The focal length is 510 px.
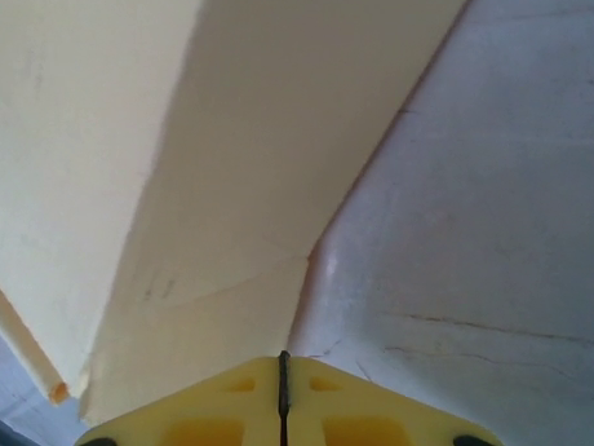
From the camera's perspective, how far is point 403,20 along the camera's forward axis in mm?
71

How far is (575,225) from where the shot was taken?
0.242 ft

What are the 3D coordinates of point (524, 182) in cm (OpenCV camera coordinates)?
(3.4, -0.6, 7.6)

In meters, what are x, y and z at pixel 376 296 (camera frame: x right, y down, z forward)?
(0.015, 0.014, 0.099)

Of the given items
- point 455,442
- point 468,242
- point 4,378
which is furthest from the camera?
point 4,378

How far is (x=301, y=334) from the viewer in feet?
0.37

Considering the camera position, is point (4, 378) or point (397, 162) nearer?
point (397, 162)

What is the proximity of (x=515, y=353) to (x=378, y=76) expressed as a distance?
0.05m

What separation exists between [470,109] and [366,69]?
0.02m

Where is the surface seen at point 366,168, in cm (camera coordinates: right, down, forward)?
(1.2, -1.0, 9.1)

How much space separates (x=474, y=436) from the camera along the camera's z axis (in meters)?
0.07

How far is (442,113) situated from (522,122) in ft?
0.04

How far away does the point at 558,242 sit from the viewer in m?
0.08

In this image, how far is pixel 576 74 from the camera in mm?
68

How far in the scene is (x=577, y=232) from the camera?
7.4 centimetres

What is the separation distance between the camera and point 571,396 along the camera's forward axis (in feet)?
0.27

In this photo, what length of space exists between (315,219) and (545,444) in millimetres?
53

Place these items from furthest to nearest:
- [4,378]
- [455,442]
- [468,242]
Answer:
[4,378], [468,242], [455,442]

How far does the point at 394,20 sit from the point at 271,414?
0.186 feet

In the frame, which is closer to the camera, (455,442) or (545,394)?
(455,442)

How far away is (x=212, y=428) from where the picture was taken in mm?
71
